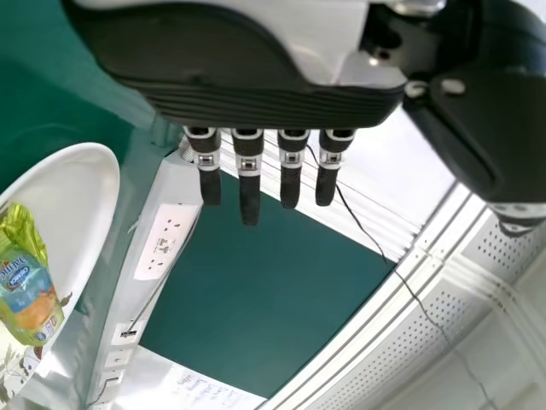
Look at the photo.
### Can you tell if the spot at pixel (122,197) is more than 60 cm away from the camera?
No.

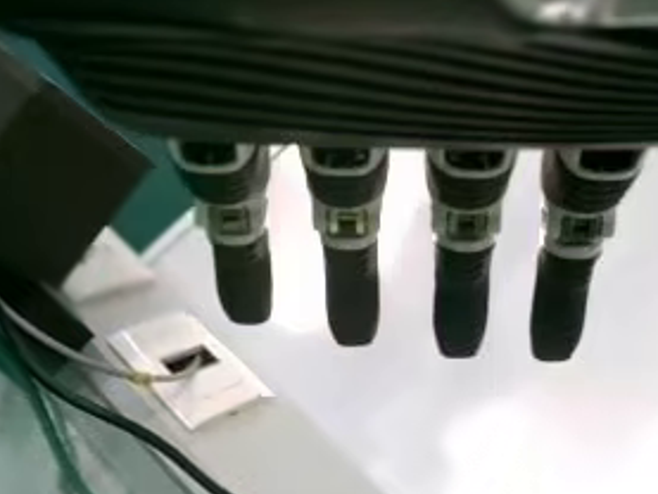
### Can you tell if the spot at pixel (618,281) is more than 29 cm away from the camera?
Yes.

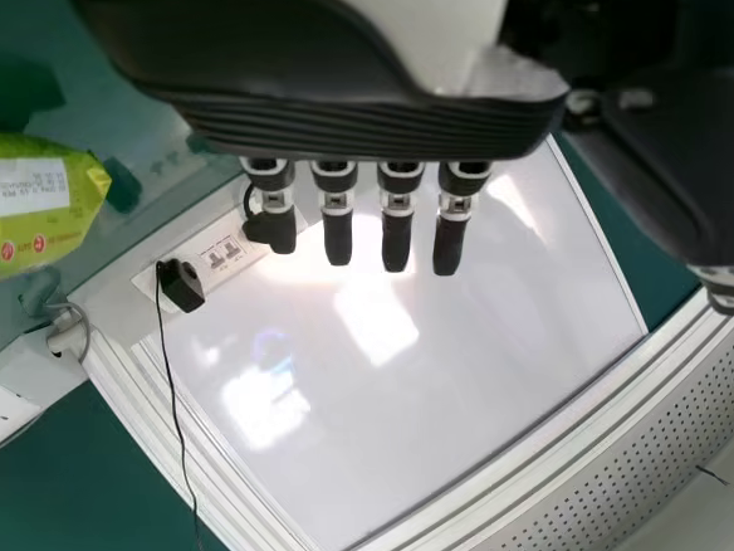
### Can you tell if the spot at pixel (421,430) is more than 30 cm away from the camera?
Yes.

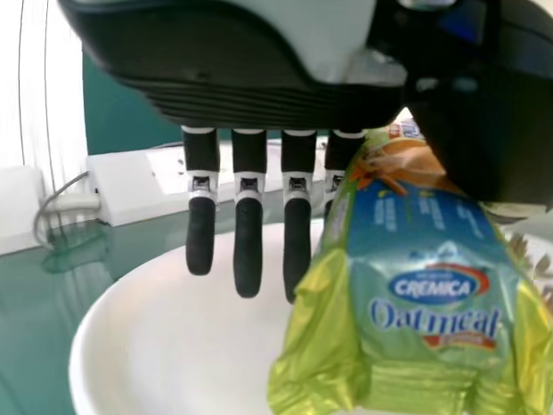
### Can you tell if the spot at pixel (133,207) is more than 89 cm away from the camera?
No.

